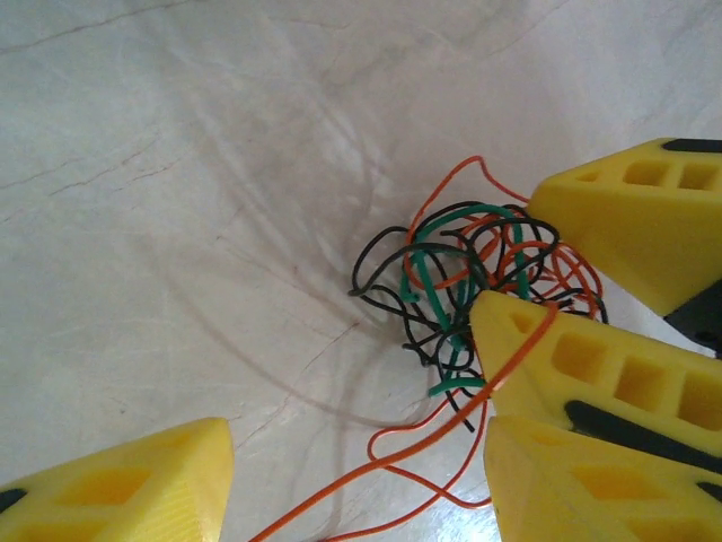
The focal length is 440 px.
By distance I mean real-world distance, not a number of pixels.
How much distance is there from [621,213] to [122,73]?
5.43 inches

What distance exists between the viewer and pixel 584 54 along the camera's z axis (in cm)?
22.5

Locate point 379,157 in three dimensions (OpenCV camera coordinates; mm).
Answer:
(9, -41, 158)

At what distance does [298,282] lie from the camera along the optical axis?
0.475 feet

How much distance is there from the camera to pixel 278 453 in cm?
14.6

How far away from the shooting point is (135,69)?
0.370 feet

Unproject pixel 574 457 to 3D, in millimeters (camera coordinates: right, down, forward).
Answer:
(36, 30, 72)

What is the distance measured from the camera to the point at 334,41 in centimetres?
14.4

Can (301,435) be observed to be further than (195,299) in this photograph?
Yes

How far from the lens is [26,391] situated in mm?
106

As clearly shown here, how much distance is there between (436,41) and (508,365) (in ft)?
0.423

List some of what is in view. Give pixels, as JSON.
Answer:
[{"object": "cables", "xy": [463, 272]}]

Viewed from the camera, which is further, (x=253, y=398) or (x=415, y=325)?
(x=415, y=325)

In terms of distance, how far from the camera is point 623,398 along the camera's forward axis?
0.309 ft

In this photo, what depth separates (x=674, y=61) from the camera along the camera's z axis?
0.924 ft

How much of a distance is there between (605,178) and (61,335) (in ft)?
0.493

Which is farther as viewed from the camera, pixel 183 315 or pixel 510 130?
pixel 510 130

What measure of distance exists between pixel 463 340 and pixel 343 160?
8.0 centimetres
